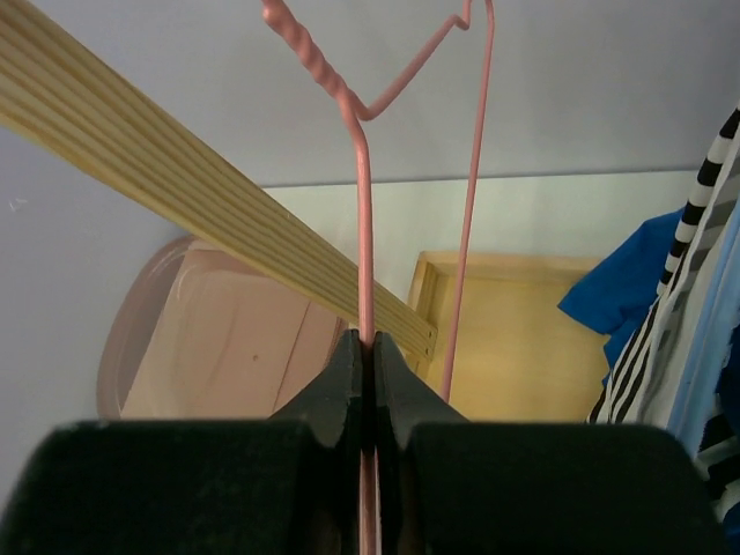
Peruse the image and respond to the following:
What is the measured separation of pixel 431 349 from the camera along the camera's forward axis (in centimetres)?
58.7

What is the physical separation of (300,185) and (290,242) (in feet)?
1.773

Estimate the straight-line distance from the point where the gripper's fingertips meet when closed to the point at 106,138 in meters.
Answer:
0.158

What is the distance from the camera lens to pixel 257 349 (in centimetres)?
72.4

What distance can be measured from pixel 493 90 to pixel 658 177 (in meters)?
0.244

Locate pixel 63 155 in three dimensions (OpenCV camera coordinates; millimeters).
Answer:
(-137, -56, 197)

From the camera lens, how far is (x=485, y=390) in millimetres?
546

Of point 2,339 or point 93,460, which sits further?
point 2,339

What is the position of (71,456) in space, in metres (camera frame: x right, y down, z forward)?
(-0.022, 0.012, 0.032)

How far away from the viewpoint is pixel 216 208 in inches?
10.40

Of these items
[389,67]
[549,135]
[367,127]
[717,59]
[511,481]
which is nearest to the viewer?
[511,481]

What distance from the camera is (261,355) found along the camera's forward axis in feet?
2.346

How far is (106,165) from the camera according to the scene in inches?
8.16

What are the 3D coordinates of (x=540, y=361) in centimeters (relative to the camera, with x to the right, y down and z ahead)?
(19.5, 9.3, 53.1)

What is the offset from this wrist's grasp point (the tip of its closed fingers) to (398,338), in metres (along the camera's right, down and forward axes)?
(0.028, 0.042, 0.352)

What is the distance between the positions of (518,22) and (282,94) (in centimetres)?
31.6

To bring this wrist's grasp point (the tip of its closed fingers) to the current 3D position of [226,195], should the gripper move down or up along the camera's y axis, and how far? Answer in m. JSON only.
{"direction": "up", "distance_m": 0.071}

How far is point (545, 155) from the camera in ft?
1.951

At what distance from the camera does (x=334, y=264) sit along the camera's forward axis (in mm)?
378

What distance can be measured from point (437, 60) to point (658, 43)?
20.8cm

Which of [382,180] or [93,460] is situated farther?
[382,180]

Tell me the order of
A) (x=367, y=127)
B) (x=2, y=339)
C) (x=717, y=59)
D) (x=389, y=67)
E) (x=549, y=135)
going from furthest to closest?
(x=2, y=339) > (x=367, y=127) > (x=549, y=135) > (x=389, y=67) > (x=717, y=59)

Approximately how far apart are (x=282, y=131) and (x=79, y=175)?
36.8 cm

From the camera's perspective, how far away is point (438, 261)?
0.591 meters

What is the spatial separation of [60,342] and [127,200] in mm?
274

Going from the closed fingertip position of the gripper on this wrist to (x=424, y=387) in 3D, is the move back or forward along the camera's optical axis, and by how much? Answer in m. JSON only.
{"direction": "back", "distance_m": 0.054}
